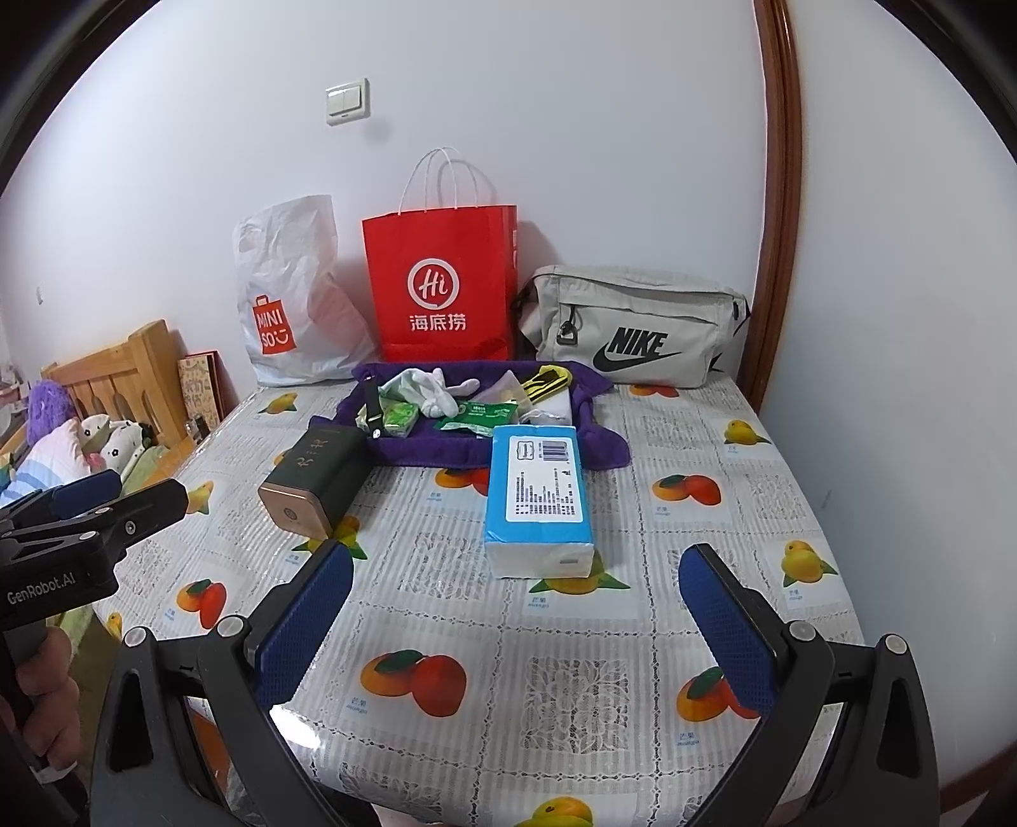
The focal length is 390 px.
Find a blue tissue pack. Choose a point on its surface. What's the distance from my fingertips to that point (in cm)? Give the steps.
Where the fingertips would meet: pixel (520, 540), depth ≈ 12.9 cm
Blue tissue pack: pixel (538, 532), depth ≈ 30.8 cm
Forward = object depth - fingertip depth = 30.8 - 12.9 = 17.9 cm
Right of the fingertips ≈ 1.6 cm
Down from the fingertips ≈ 4.4 cm
Total distance = sqrt(forward^2 + right^2 + down^2) = sqrt(17.9^2 + 1.6^2 + 4.4^2) = 18.5 cm
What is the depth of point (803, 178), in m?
0.451
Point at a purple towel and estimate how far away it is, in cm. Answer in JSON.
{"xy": [429, 446], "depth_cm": 44.3}
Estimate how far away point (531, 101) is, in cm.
49.5
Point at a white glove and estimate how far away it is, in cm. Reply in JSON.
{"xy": [414, 386], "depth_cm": 52.4}
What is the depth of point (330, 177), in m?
0.573
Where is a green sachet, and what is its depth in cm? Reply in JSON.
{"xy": [478, 417], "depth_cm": 50.2}
